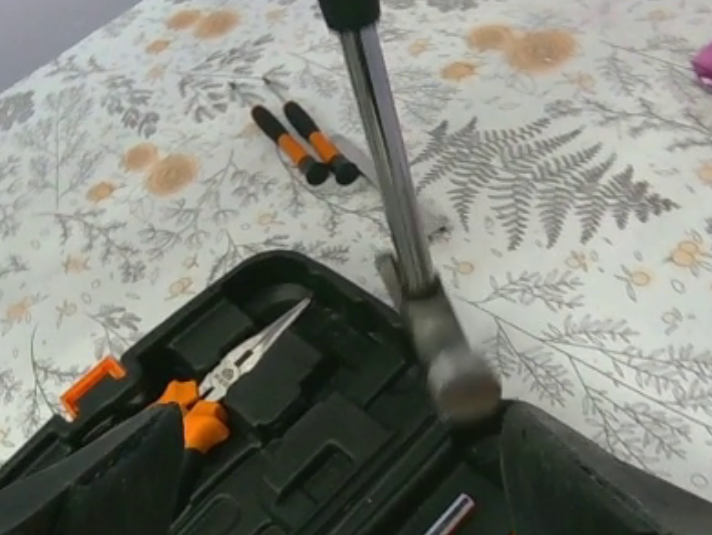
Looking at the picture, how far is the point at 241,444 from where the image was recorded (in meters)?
0.34

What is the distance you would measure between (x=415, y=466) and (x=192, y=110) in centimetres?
35.9

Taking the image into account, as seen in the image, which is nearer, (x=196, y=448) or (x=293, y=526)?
(x=293, y=526)

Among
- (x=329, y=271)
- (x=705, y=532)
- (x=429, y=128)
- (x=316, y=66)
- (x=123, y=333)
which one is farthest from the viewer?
(x=316, y=66)

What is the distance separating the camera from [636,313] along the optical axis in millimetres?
346

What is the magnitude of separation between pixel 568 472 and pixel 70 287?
1.359ft

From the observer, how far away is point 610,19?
19.44 inches

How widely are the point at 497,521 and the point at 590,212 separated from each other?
0.608 ft

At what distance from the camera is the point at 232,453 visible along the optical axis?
33.6cm

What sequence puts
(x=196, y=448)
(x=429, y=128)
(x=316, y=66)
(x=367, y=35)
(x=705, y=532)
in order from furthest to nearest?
(x=316, y=66) > (x=429, y=128) > (x=196, y=448) > (x=367, y=35) > (x=705, y=532)

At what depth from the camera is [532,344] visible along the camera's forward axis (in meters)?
0.35

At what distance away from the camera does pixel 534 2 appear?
20.76 inches

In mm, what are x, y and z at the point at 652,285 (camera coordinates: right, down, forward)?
(146, 9, 353)

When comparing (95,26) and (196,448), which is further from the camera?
(95,26)

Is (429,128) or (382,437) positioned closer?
(382,437)

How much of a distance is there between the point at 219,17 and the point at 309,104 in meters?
0.17

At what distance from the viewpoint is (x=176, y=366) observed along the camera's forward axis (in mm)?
368

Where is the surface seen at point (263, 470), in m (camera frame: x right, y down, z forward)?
(-0.043, 0.096, 0.330)

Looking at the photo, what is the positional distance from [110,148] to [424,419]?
0.36 m

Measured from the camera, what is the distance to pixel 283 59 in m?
0.56

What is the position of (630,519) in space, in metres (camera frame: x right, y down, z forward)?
(0.033, 0.030, 0.083)

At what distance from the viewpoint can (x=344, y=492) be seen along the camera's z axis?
288 millimetres

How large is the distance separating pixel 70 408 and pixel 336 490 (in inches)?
6.31
